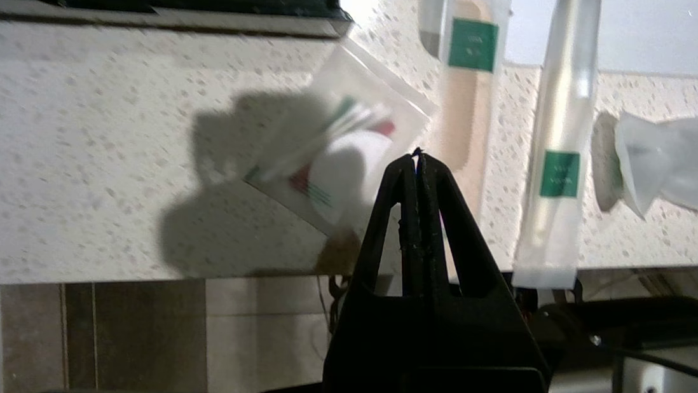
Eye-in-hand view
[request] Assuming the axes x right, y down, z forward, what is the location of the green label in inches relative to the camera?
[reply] (2.2, -3.4, 9.6)
